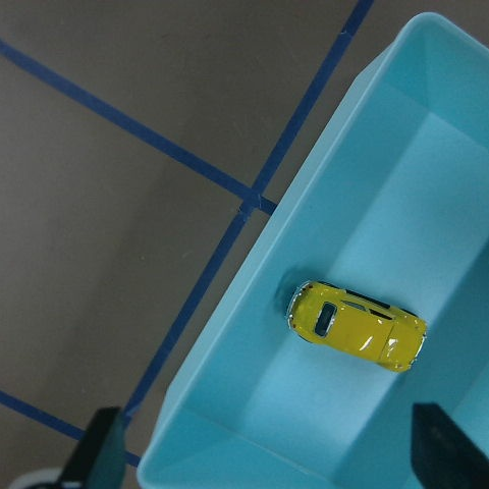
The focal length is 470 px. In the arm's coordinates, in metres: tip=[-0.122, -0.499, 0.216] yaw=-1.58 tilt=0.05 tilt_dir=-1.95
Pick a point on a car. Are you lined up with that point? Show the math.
Car: at (377, 331)
Going straight down, the gripper lands at: (233, 292)
Offset right in the image ~ 0.104 m
Offset up in the image ~ -0.027 m
Image right, in the arm's axes = (cos(yaw), sin(yaw)) = (cos(-1.58), sin(-1.58)) = (-0.009, -1.000)
Image up, in the arm's axes = (-sin(yaw), cos(yaw)) = (1.000, -0.009)
Move = offset right * image right + offset up * image up = 0.104 * (-0.009, -1.000) + (-0.027) * (1.000, -0.009) = (-0.028, -0.104) m
New position = tip + move = (-0.122, -0.499) + (-0.028, -0.104) = (-0.150, -0.603) m
Distance to move = sqrt((-0.028)**2 + (-0.104)**2) = 0.108 m
Lined up (within 0.02 m)? 0.108 >= 0.02, so no
